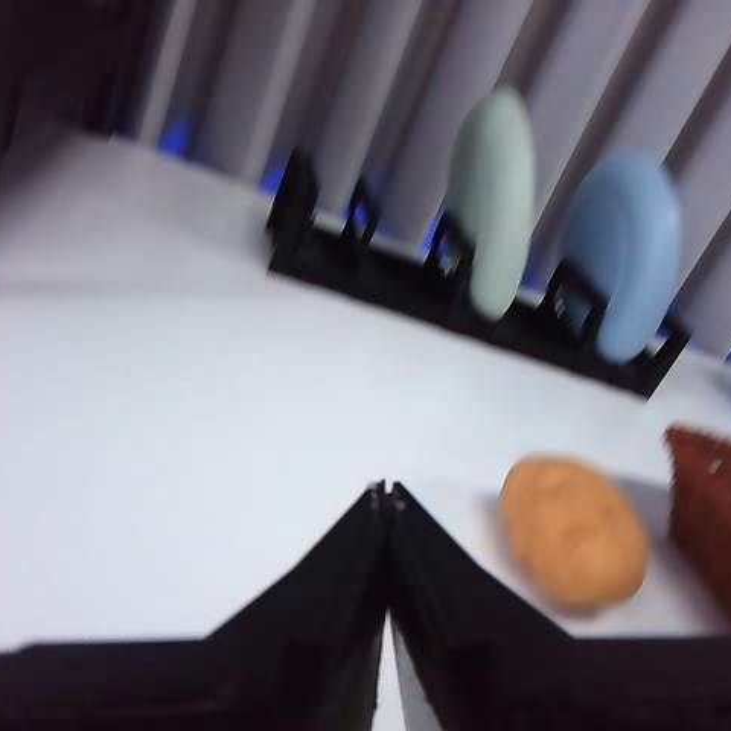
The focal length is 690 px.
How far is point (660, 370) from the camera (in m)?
0.682
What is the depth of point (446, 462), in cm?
43.5
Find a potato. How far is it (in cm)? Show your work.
Position in the image: (574, 530)
Edge pixels: (516, 462), (625, 601)
Size in the image = √((625 - 516)² + (601 - 462)²) = 177 px
Actual size ≈ 8.8 cm
Distance from the camera = focal length × actual size / size in the image = 690 × 8.8 / 177 = 34.3 cm
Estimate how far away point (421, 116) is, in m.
0.771
